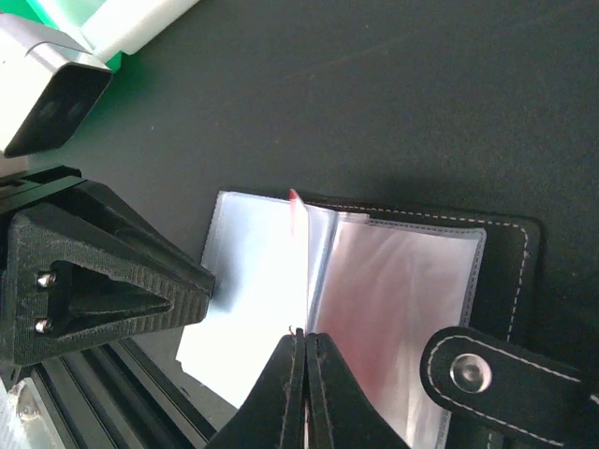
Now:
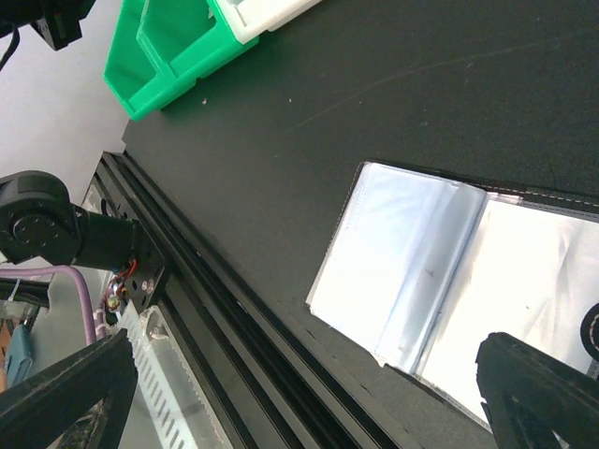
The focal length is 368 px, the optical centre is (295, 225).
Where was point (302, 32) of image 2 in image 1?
[160, 53]
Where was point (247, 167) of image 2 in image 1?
hidden
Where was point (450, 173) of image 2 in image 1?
[303, 193]
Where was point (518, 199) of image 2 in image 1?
[366, 217]
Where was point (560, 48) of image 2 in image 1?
[388, 54]
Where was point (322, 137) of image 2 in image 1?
[183, 164]
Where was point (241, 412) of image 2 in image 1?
out of view
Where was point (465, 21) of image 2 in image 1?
[305, 32]
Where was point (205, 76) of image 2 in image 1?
hidden
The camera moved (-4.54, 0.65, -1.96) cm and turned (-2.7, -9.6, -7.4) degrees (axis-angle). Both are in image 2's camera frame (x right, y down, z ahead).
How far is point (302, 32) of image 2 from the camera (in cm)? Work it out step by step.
In image 1: (160, 53)
Lens distortion: small
Without the rotation = (160, 53) rotated by (2.7, 9.6, 7.4) degrees = (248, 27)
Parallax in x = 248 - 302 = -54 px
Pixels from centre = 248 - 295 = -47 px
Depth = (focal length × move right - pixels from centre × move ahead) / parallax = (368 × (-4.54) - (-47) × (-1.96)) / (-54) = (-1670.72 - 92.12) / (-54) = -1762.84 / (-54) = 32.6 cm
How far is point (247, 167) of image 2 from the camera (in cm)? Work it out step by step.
In image 1: hidden, so can't triangulate
Depth ≈ 32.5 cm
